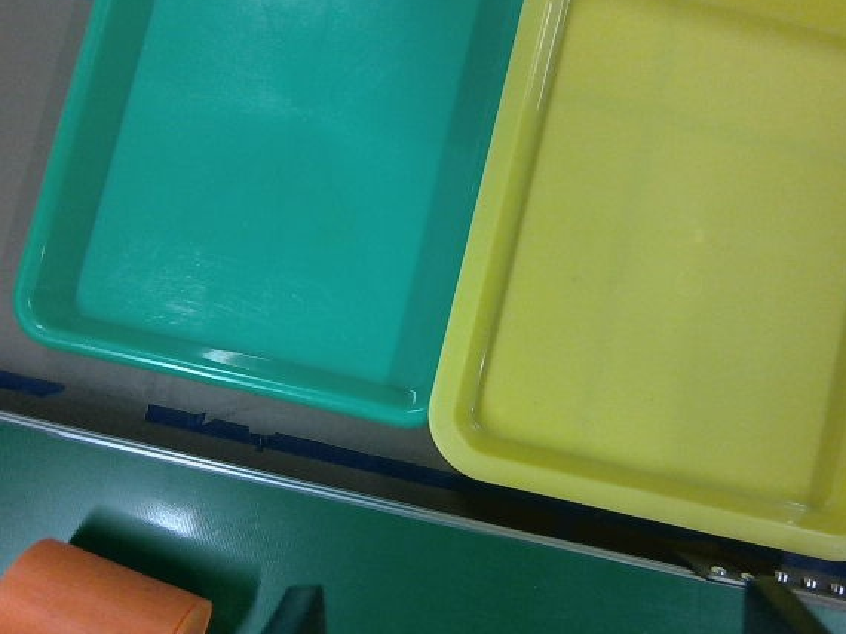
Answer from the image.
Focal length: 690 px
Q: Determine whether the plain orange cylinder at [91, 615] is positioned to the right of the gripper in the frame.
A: Nope
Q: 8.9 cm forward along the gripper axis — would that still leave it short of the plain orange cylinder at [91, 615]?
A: Yep
